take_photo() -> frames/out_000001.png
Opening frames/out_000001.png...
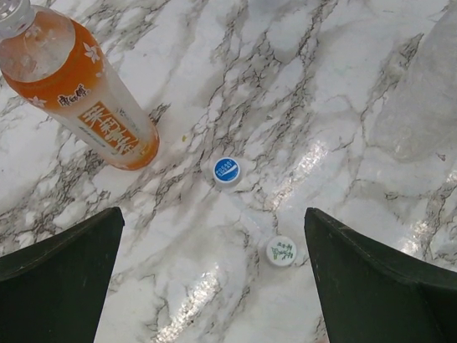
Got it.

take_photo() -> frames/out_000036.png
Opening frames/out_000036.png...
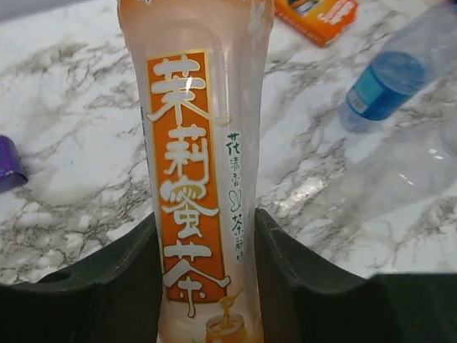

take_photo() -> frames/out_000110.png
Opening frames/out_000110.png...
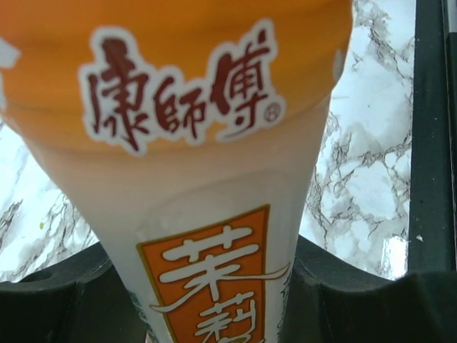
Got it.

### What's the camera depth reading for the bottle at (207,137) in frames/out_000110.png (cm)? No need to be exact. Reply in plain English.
From the lens, the bottle at (207,137) in frames/out_000110.png is about 5 cm away.

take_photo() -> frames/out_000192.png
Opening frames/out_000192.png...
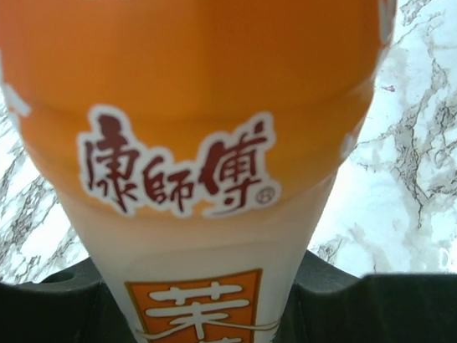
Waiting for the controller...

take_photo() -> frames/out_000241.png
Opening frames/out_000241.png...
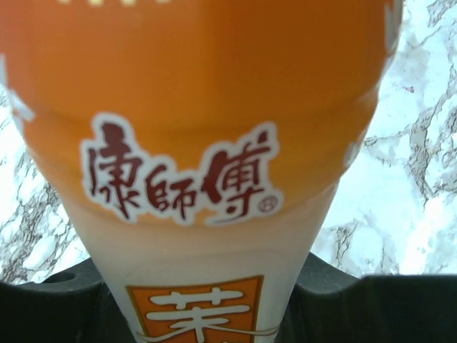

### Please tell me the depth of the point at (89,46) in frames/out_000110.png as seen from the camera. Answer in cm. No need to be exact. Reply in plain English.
The distance from the camera to the point at (89,46) in frames/out_000110.png is 4 cm.

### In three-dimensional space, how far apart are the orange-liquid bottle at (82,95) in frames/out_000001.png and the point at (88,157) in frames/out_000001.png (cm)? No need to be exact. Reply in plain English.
As the crow flies, the orange-liquid bottle at (82,95) in frames/out_000001.png to the point at (88,157) in frames/out_000001.png is 17 cm.

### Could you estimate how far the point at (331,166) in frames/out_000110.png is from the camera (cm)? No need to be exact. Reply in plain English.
From the look of it, the point at (331,166) in frames/out_000110.png is 31 cm from the camera.

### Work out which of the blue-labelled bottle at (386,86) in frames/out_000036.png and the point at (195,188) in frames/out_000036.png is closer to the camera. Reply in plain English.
Out of the blue-labelled bottle at (386,86) in frames/out_000036.png and the point at (195,188) in frames/out_000036.png, closest to the camera is the point at (195,188) in frames/out_000036.png.

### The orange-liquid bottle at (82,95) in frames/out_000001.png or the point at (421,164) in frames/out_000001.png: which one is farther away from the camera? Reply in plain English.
Between the orange-liquid bottle at (82,95) in frames/out_000001.png and the point at (421,164) in frames/out_000001.png, the more distant from the lens is the point at (421,164) in frames/out_000001.png.

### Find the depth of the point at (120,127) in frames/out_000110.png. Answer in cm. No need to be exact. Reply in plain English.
The point at (120,127) in frames/out_000110.png lies at roughly 5 cm from the camera.

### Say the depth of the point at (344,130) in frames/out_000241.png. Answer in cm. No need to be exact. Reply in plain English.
The distance between the lens and the point at (344,130) in frames/out_000241.png is 5 cm.

